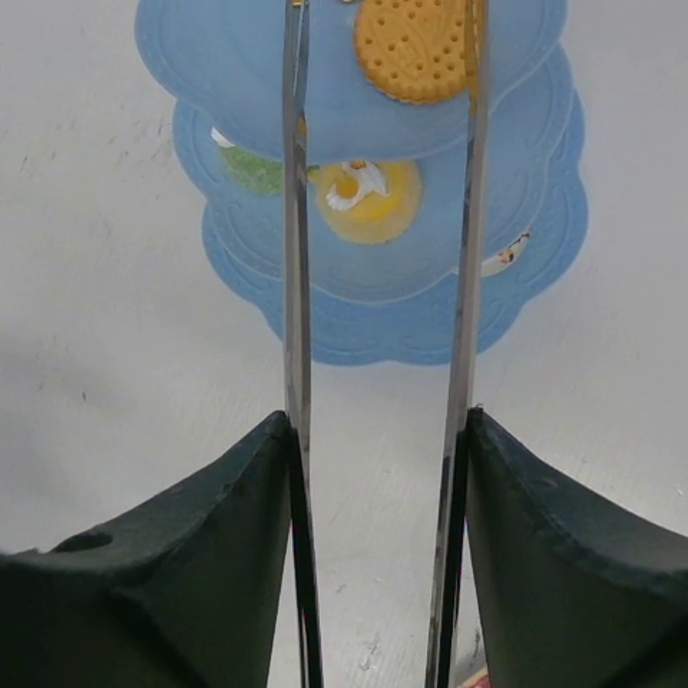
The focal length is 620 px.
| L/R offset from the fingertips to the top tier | 60 millimetres left |
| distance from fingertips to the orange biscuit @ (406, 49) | 141 millimetres |
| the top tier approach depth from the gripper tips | 138 millimetres |
